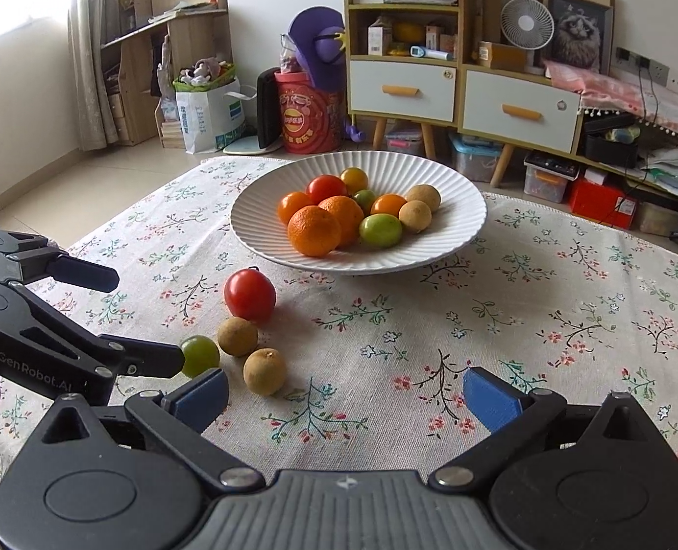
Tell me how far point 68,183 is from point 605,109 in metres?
2.34

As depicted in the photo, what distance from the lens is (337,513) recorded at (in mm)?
46

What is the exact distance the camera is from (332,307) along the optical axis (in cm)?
24.5

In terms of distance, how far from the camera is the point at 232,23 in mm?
1402

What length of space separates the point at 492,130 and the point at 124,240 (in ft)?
3.37

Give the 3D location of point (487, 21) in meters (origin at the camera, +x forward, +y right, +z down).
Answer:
(0.873, 0.459, -0.803)

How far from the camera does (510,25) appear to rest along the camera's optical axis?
2.780 feet

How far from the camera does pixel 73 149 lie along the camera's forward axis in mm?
1741

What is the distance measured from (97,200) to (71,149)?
921 mm

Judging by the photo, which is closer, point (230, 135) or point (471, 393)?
point (471, 393)

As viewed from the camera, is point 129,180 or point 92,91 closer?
point 129,180

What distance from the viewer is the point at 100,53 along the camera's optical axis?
1.47m

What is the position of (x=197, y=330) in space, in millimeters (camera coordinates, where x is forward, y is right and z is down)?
(238, -98, 38)

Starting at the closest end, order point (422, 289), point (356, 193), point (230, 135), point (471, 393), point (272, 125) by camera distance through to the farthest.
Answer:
point (471, 393)
point (422, 289)
point (356, 193)
point (272, 125)
point (230, 135)

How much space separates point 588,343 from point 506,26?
3.657ft

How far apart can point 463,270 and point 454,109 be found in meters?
0.93

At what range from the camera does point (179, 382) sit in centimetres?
20.1

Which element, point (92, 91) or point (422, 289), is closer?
point (422, 289)

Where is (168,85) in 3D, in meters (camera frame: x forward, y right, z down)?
(1.397, -0.794, -0.883)

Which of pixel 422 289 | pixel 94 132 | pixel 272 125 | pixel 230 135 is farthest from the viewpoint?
pixel 94 132

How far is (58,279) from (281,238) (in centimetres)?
16.9

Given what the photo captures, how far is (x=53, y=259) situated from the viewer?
180mm

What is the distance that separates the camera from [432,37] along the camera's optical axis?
3.293 feet
